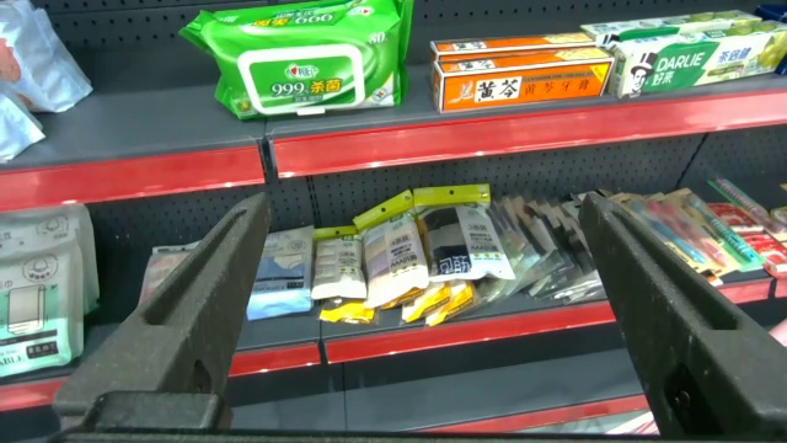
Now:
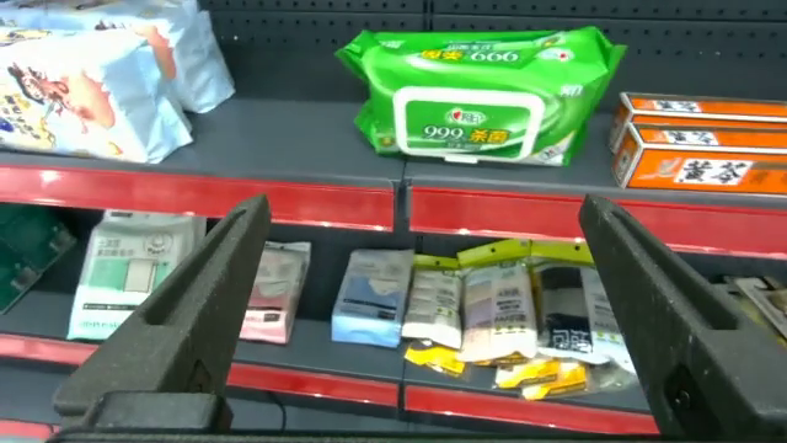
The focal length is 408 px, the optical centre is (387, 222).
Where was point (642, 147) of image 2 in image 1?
[443, 76]
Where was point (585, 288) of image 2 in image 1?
[461, 222]
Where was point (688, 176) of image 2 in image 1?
[482, 95]
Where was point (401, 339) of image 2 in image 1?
[313, 302]
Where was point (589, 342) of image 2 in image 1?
[468, 263]
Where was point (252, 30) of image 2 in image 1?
[101, 32]
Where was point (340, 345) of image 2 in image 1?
[258, 322]
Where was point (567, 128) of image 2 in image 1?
[386, 70]
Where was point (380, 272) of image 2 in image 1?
[283, 249]
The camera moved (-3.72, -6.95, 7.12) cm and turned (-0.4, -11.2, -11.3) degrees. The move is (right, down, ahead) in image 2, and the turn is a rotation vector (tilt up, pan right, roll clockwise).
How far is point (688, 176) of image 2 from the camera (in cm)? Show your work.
In image 1: (482, 95)
Lens distortion: small
With the camera's turn undone = (482, 95) rotated by (0.4, 11.2, 11.3) degrees = (597, 113)
Disparity in x = 597 − 688 = -91 px
Pixels from centre = 597 − 387 = 210 px
Depth = (focal length × move right − pixels from centre × move ahead) ÷ disparity = (408 × (-3.72) − 210 × 7.12) ÷ (-91) = (-1517.76 − 1495.2) ÷ (-91) = -3012.96 ÷ (-91) = 33.1 cm
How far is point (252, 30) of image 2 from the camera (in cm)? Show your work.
In image 1: (101, 32)
Lens distortion: small
With the camera's turn undone = (101, 32) rotated by (0.4, 11.2, 11.3) degrees = (243, 7)
Disparity in y = 7 − 30 = -23 px
Pixels from centre = 7 − 222 = -215 px
Depth = (focal length × move down − pixels from centre × move ahead) ÷ disparity = (408 × (-6.95) − (-215) × 7.12) ÷ (-23) = (-2835.6 − (-1530.8)) ÷ (-23) = -1304.8 ÷ (-23) = 56.7 cm
